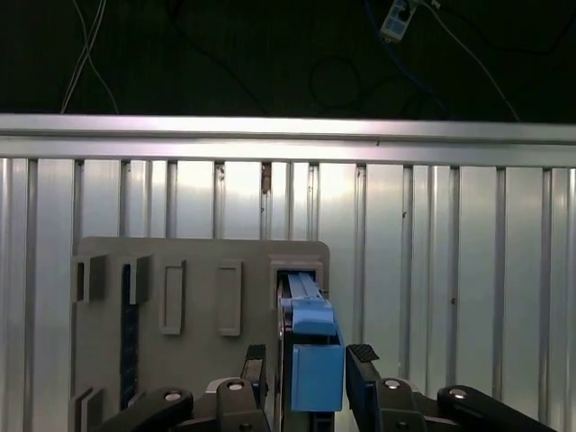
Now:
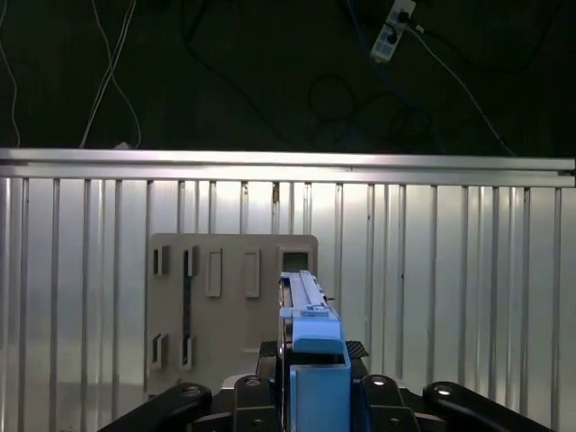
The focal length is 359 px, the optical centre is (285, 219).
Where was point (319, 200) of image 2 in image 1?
[331, 189]
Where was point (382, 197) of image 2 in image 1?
[424, 185]
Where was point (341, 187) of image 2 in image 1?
[363, 170]
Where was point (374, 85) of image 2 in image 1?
[384, 68]
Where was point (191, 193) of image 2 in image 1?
[140, 178]
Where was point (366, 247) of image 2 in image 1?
[401, 259]
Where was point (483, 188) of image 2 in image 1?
[573, 171]
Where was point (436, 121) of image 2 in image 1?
[454, 109]
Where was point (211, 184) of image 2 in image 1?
[171, 164]
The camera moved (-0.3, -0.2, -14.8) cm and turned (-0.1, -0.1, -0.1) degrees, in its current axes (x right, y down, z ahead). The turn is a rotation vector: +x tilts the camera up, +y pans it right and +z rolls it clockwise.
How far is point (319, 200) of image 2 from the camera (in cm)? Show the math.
Same point in image 1: (331, 189)
Lens distortion: small
Corrected for the turn = (331, 189) rotated by (0.1, 0.1, 0.1) degrees = (332, 188)
Parallax in x = 332 - 319 = 13 px
Pixels from centre = 332 - 285 = 47 px
Depth = (focal length * move right - pixels from centre * move ahead) / parallax = (359 * (-0.3) - 47 * (-14.8)) / 13 = (-107.7 - (-695.6)) / 13 = 587.9 / 13 = 45.2 cm
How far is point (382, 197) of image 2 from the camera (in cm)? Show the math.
Same point in image 1: (424, 185)
Lens distortion: small
Corrected for the turn = (424, 185) rotated by (0.1, 0.1, 0.1) degrees = (425, 185)
Parallax in x = 425 - 382 = 43 px
Pixels from centre = 425 - 285 = 140 px
Depth = (focal length * move right - pixels from centre * move ahead) / parallax = (359 * (-0.3) - 140 * (-14.8)) / 43 = (-107.7 - (-2072)) / 43 = 1964.3 / 43 = 45.7 cm
